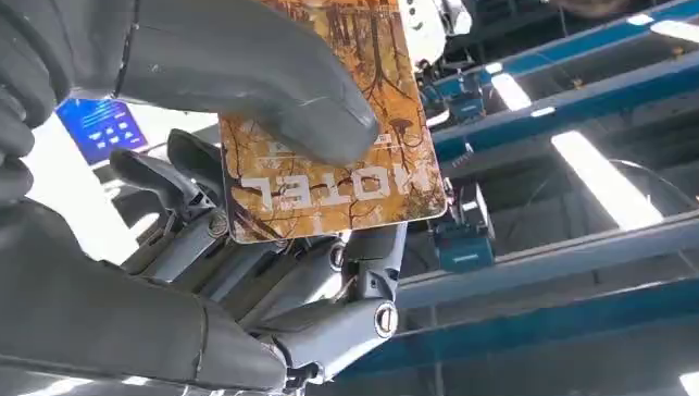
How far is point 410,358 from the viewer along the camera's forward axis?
2.249 m

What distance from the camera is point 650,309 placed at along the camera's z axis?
1940mm

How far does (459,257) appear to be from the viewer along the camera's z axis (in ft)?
7.119

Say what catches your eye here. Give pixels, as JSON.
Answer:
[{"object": "card", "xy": [365, 57]}]

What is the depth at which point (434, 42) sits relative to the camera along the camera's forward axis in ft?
6.095

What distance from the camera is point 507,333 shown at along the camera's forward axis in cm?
208.1

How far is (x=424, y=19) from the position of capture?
5.974 ft

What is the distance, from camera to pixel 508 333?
207.8cm

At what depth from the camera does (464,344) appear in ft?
7.043
